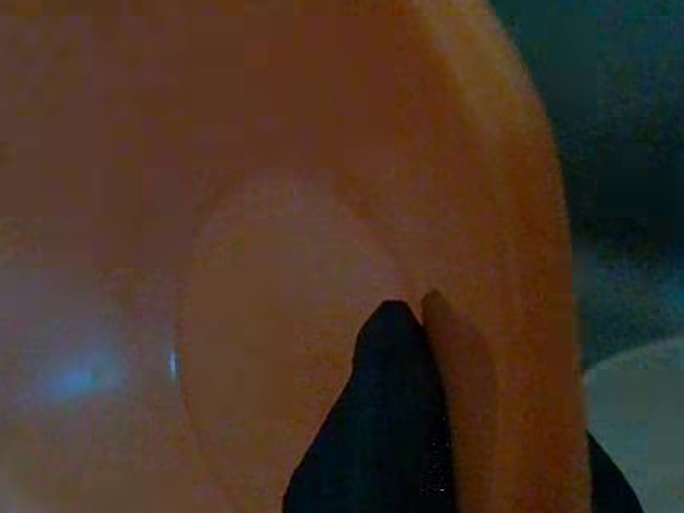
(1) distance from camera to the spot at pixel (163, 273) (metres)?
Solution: 0.170 metres
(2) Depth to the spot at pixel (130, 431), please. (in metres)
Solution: 0.180 metres
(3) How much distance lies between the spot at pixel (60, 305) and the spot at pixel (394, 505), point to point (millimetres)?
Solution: 149 millimetres
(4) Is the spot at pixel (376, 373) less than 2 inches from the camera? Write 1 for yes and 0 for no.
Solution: 0
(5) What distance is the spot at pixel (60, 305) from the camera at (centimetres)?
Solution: 18.2 centimetres
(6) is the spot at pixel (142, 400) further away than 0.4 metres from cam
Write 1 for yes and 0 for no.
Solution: 0
